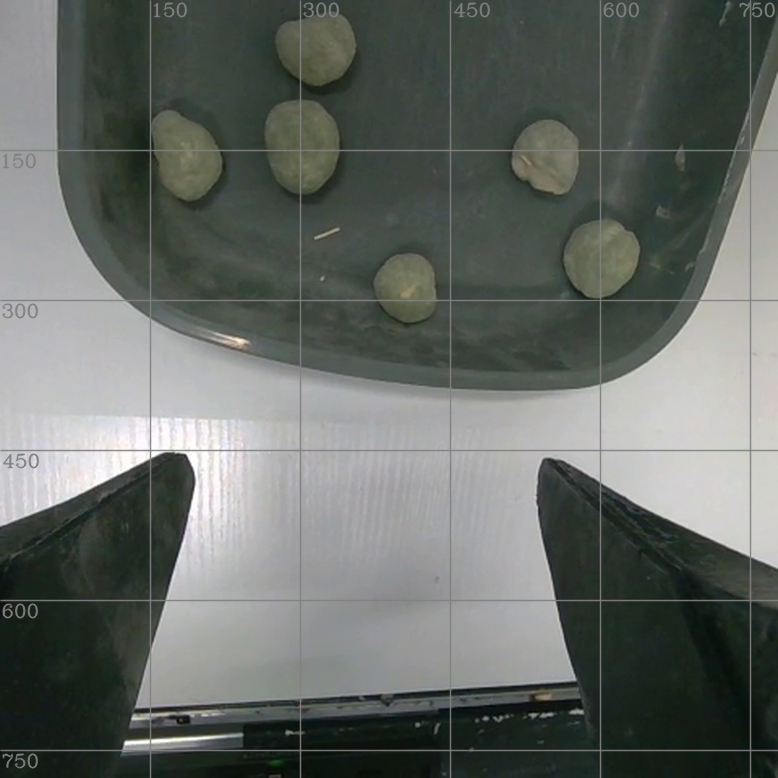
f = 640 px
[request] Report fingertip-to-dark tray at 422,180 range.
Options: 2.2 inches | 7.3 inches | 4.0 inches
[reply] 7.3 inches
